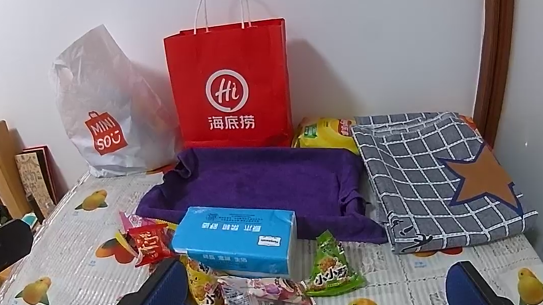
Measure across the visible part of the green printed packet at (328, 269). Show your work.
Actual size ≈ 6.2 cm
Endpoints: (304, 286), (346, 257)
Apparent size = √((346 − 304)² + (286 − 257)²) = 51 px
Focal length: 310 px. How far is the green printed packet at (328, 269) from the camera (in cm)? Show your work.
Distance from the camera = focal length × actual size ÷ apparent size = 310 × 6.2 ÷ 51 = 37.7 cm
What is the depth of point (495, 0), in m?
0.535
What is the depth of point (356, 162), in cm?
56.2
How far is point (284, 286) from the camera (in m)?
0.336
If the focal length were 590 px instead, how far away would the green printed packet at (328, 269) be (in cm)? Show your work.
Distance from the camera = focal length × actual size ÷ apparent size = 590 × 6.2 ÷ 51 = 71.7 cm
